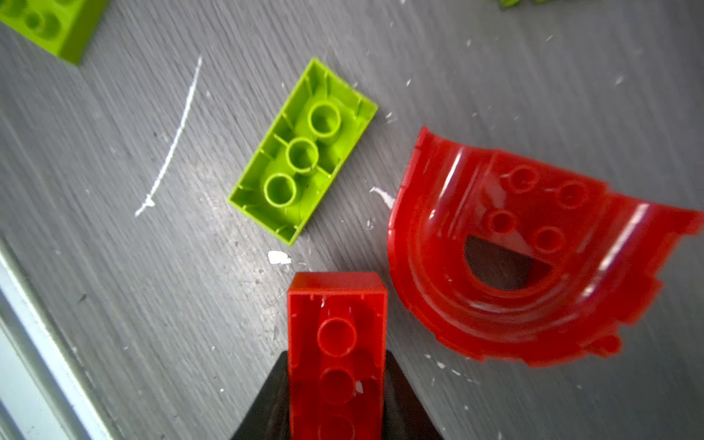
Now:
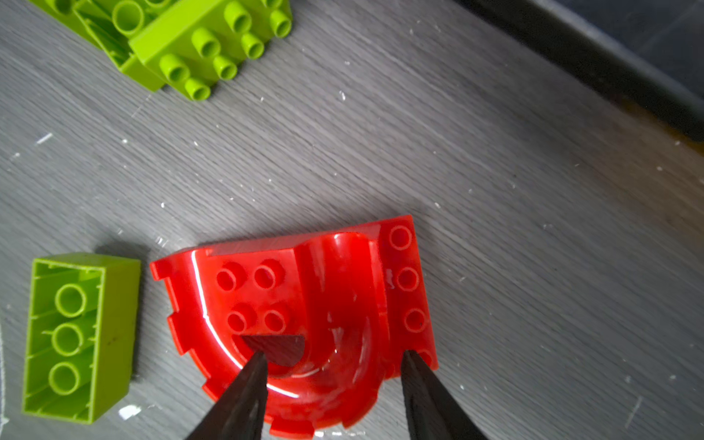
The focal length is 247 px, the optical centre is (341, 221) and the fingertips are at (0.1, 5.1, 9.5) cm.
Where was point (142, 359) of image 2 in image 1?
[316, 217]
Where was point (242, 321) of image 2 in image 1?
[512, 225]
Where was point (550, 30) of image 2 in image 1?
out of view
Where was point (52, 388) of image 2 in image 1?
[264, 193]
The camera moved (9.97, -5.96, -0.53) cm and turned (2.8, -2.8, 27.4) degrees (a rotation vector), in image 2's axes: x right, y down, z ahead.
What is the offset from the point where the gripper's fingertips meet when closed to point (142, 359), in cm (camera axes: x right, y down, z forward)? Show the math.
Match in image 1: (316, 217)
Lens distortion: small
Corrected for the turn = (316, 217) rotated by (-2.8, 2.8, -27.4) degrees = (331, 238)
Parallax in x = 331 - 142 = 189 px
Pixels from centre = 331 - 341 = -10 px
Depth = (focal length · move right - pixels from centre · move ahead) / parallax = (247 · 9.97 - (-10) · (-0.53)) / 189 = (2462.59 - 5.3) / 189 = 2457.29 / 189 = 13.0 cm
Right of the camera ≈ -10.5 cm
Down from the camera ≈ 6.8 cm
Offset = (right, down, depth) - fingertips = (-10.5, 6.8, 13.0) - (0.1, 5.1, 9.5) = (-10.6, 1.7, 3.5) cm
Between the fingers? no
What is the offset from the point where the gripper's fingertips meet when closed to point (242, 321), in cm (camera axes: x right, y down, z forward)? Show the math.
Match in image 1: (512, 225)
Lens distortion: small
Corrected for the turn = (512, 225) rotated by (-2.8, 2.8, -27.4) degrees = (514, 153)
Parallax in x = 514 - 242 = 272 px
Pixels from centre = 514 - 341 = 173 px
Depth = (focal length · move right - pixels from centre · move ahead) / parallax = (247 · 9.97 - 173 · (-0.53)) / 272 = (2462.59 - (-91.69)) / 272 = 2554.28 / 272 = 9.4 cm
Right of the camera ≈ -3.7 cm
Down from the camera ≈ 3.5 cm
Offset = (right, down, depth) - fingertips = (-3.7, 3.5, 9.4) - (0.1, 5.1, 9.5) = (-3.8, -1.6, -0.1) cm
Between the fingers? maybe
